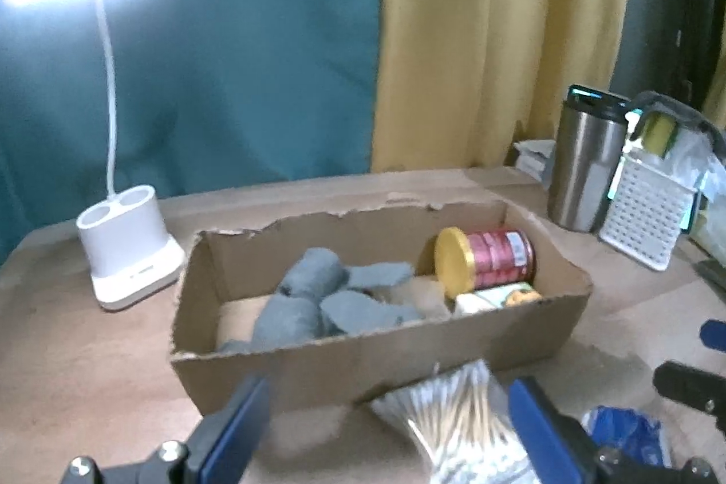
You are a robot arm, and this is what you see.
<question>Can I get the width of the red can?</question>
<answer>About 4.3 centimetres, judging by the image.</answer>
<question>How long is it, the red can?</question>
<answer>Maybe 8.4 centimetres.</answer>
<question>Which one is closer up, the blue tissue pack or the red can?</question>
<answer>That would be the blue tissue pack.</answer>
<question>Please tell me the depth of the torn cardboard box as seen from the camera.</question>
<answer>18.1 centimetres.</answer>
